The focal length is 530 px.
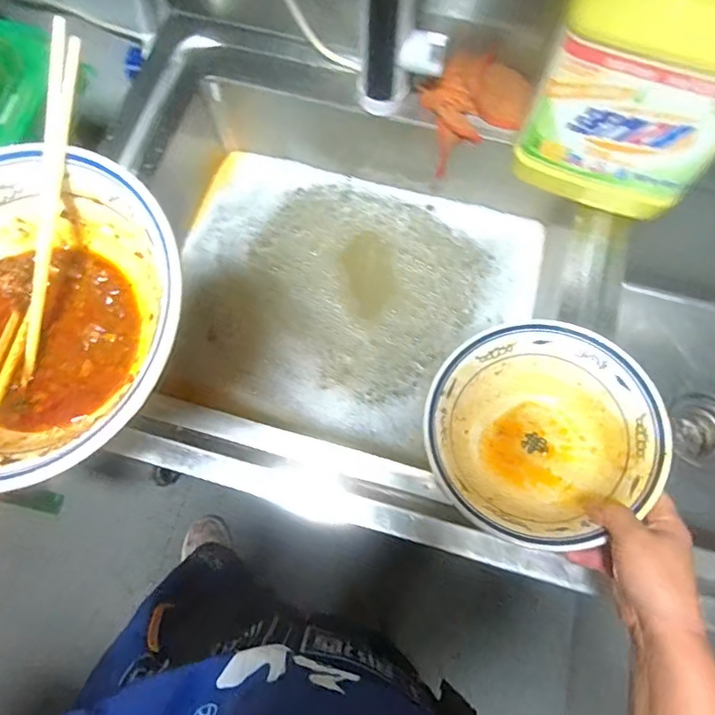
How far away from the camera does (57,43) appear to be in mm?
292

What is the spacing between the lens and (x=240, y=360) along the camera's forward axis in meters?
0.683

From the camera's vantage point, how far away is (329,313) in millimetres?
730

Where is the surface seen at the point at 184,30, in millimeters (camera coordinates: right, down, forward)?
(-219, -415, 675)

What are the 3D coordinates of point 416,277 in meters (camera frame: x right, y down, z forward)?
(0.083, -0.112, 0.751)

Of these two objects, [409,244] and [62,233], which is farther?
[409,244]

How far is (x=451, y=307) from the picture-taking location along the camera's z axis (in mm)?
744

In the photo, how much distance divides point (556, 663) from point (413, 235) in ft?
3.293

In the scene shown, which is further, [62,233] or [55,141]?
[62,233]

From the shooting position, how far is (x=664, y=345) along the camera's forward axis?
83.5cm

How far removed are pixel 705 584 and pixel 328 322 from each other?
508 mm

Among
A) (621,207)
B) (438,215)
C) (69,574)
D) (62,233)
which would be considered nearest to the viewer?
(62,233)

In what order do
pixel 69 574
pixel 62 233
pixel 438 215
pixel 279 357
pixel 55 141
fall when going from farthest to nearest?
1. pixel 69 574
2. pixel 438 215
3. pixel 279 357
4. pixel 62 233
5. pixel 55 141

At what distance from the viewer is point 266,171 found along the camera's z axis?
2.706 ft

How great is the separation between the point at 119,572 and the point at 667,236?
1.270 meters

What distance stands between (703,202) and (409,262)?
41.1cm

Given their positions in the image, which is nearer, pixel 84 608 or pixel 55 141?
pixel 55 141

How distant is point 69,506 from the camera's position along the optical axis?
116.6 cm

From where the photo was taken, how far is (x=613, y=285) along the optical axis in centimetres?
58.7

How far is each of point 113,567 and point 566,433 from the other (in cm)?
109.5

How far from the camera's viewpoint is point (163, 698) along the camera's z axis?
25.4 cm

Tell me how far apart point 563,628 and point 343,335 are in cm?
91.5

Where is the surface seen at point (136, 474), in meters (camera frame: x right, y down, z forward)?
(-0.497, 0.262, 1.198)
